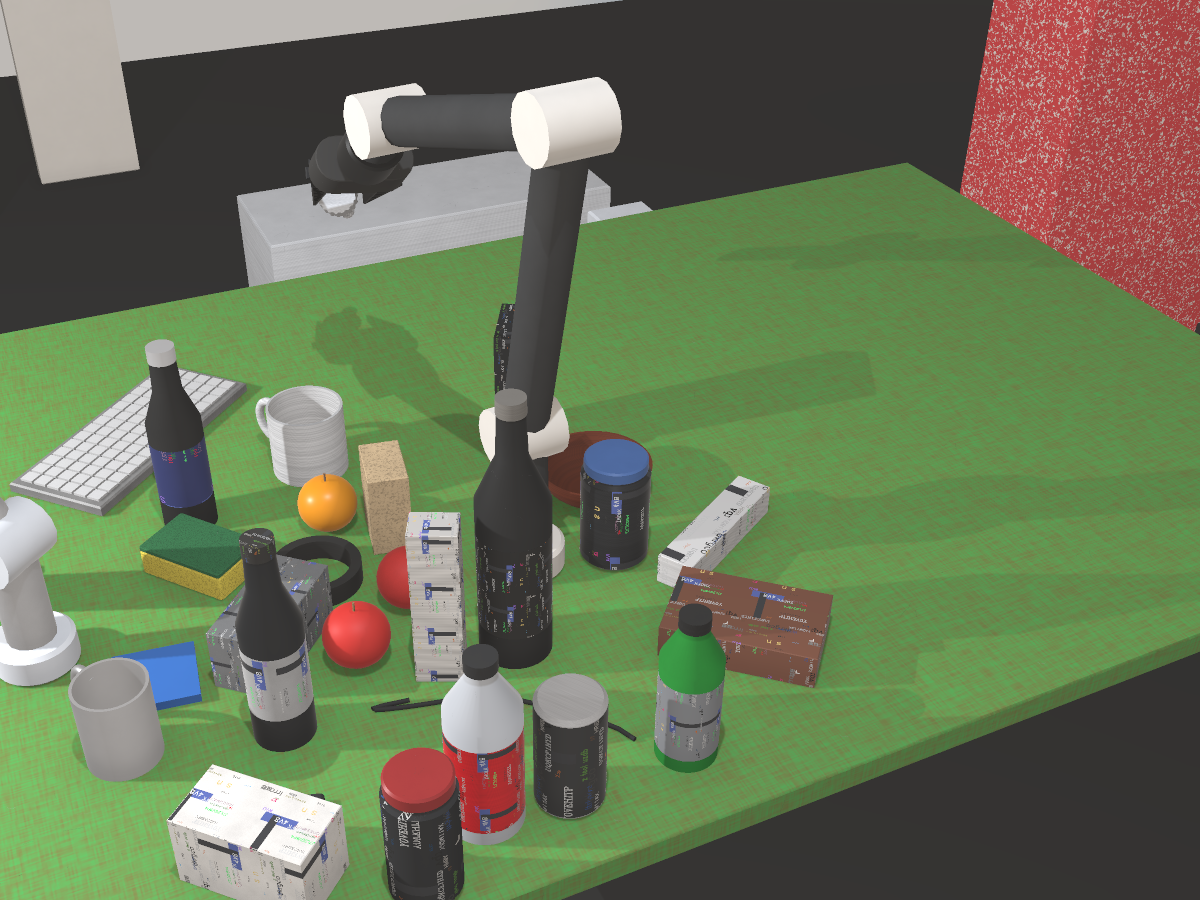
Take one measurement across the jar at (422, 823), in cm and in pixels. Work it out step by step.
Physical size ≈ 6.3 cm
Edge pixels: (382, 826), (460, 822)
Size in the image = sqrt((460 - 382)^2 + (826 - 822)^2) = 78 px
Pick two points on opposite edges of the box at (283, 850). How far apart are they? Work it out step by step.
Physical size ≈ 15.2 cm
Edge pixels: (172, 815), (345, 870)
Size in the image = sqrt((345 - 172)^2 + (870 - 815)^2) = 182 px
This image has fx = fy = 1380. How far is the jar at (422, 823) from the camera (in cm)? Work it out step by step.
Depth = focal length * physical size / size in the image = 1380 * 6.3 / 78 = 111.5 cm
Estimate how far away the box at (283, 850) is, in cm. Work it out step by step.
Depth = focal length * physical size / size in the image = 1380 * 15.2 / 182 = 115.3 cm
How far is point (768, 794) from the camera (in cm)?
126.8
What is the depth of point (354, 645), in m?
1.357
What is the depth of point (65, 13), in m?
4.183
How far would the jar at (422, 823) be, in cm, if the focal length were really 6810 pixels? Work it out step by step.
Depth = focal length * physical size / size in the image = 6810 * 6.3 / 78 = 550.0 cm
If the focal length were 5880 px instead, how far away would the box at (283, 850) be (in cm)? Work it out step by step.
Depth = focal length * physical size / size in the image = 5880 * 15.2 / 182 = 491.1 cm
